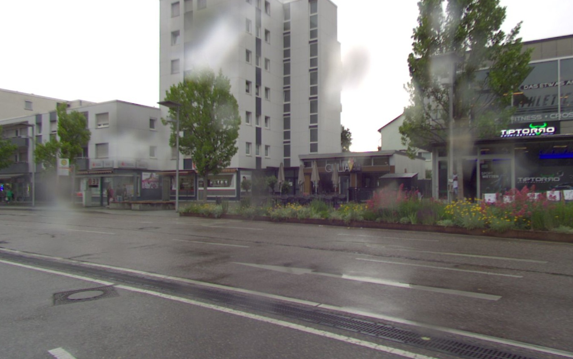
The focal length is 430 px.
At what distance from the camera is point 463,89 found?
18.6 metres

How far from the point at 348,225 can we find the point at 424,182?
23079 millimetres

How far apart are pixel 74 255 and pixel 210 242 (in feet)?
10.0

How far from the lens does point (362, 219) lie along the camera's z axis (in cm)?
1434

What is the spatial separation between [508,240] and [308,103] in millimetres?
33307

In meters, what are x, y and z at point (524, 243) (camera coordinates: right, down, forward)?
(5.45, 1.41, 9.54)

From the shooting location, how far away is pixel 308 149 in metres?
42.2

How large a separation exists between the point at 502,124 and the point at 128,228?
15314 mm

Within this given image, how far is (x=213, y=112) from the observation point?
25108mm

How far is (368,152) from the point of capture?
34294 millimetres

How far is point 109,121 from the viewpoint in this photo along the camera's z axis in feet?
129

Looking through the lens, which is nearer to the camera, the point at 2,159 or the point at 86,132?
the point at 86,132

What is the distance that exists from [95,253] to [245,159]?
2898 cm

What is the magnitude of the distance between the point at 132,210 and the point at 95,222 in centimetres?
886

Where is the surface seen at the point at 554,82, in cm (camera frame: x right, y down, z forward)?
(1257, -441, 1951)

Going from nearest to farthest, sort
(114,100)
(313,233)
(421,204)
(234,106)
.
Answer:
(313,233)
(421,204)
(234,106)
(114,100)

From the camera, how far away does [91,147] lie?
134 ft

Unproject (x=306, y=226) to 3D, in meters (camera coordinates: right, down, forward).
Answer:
(0.71, 1.60, 14.89)

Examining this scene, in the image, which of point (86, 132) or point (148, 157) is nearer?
point (86, 132)

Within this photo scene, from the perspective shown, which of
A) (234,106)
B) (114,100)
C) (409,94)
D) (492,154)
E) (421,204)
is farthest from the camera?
(114,100)

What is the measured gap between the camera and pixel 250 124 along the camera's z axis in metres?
39.5

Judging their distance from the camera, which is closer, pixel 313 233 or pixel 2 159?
pixel 313 233

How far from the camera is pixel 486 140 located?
21.2 metres
